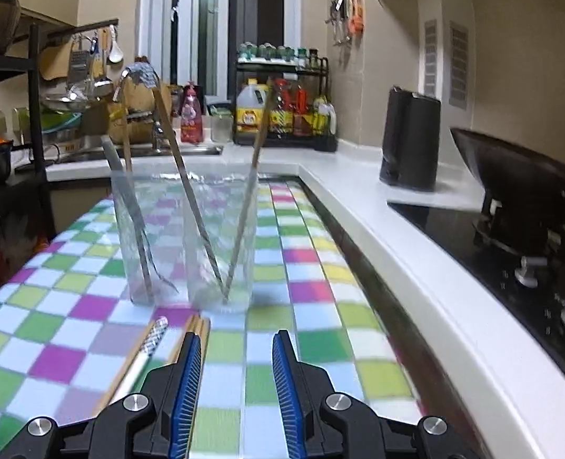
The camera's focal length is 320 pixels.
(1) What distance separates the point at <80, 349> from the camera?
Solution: Around 0.250 m
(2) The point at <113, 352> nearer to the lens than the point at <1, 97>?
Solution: Yes
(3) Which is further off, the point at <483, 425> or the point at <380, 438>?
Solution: The point at <483, 425>
